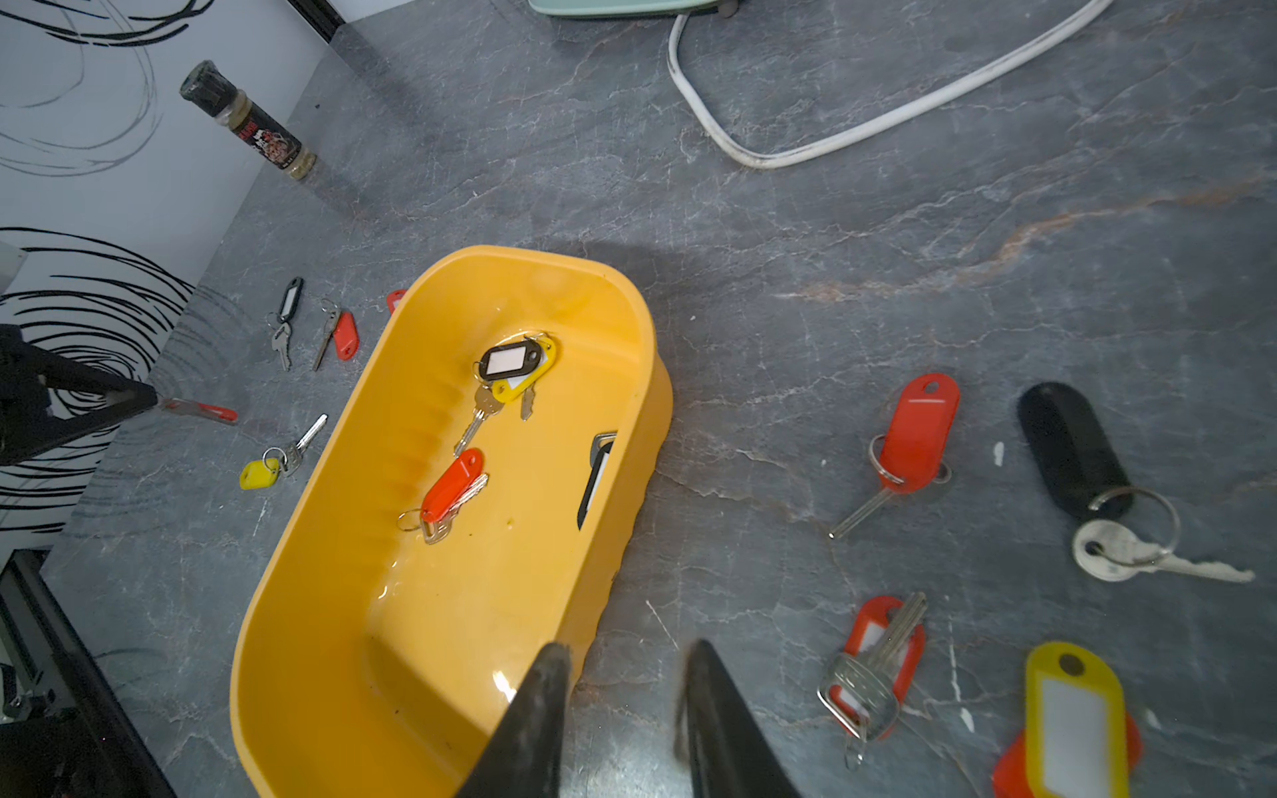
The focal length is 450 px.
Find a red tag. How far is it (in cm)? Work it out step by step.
Position in the image: (915, 441)
Edges: (900, 493), (936, 373)
Apparent size = sqrt((936 - 900)**2 + (493 - 373)**2) = 125 px
Physical size ~ 4.9 cm
Distance = focal length * physical size / apparent size = 450 * 4.9 / 125 = 17.6 cm
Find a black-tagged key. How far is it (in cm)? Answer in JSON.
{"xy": [1079, 467], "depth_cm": 15.9}
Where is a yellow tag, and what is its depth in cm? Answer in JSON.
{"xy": [1075, 707], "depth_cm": 13.9}
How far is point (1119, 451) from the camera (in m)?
0.159
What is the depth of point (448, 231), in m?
0.366
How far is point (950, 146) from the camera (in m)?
0.219
